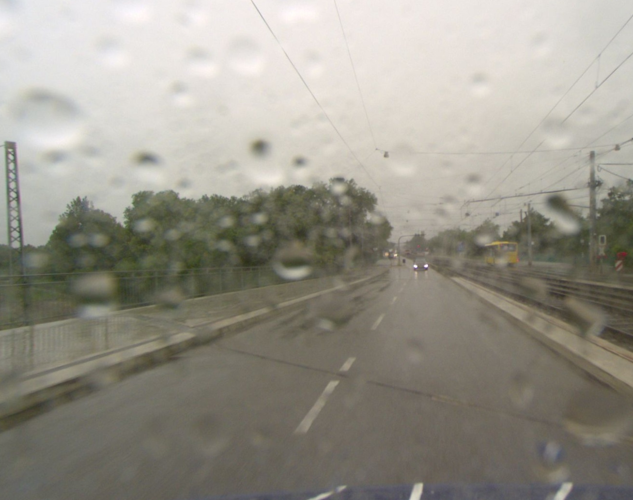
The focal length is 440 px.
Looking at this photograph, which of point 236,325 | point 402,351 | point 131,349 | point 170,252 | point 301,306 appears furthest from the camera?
point 170,252

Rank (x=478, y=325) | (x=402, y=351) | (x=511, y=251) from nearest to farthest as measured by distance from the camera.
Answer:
1. (x=402, y=351)
2. (x=478, y=325)
3. (x=511, y=251)

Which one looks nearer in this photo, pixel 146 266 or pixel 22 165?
pixel 22 165

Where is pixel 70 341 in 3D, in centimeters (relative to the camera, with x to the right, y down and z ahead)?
(-470, 186, 1024)

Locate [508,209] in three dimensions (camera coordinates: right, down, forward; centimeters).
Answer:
(1913, -407, 4080)

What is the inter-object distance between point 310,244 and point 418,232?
34822mm

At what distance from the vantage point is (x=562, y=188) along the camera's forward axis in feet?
117

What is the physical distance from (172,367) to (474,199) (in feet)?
128

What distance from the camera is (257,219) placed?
59.8 m

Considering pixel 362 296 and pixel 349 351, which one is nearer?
pixel 349 351

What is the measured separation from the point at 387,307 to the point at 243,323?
5.38 meters

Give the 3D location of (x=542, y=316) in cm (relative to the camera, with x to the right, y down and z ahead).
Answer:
(543, 159, 964)

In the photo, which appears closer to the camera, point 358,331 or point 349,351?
point 349,351

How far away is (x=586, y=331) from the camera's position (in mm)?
8127

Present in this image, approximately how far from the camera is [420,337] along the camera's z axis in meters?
8.68

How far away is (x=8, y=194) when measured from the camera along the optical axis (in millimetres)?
24972

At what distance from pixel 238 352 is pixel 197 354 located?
0.75 metres

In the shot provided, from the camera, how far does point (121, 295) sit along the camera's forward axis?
14971mm

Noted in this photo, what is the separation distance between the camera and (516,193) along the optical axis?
38589 millimetres

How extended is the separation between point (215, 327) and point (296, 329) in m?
1.83

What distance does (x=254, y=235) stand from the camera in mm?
51376

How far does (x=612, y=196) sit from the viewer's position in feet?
226

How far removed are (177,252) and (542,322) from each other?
65.4 m
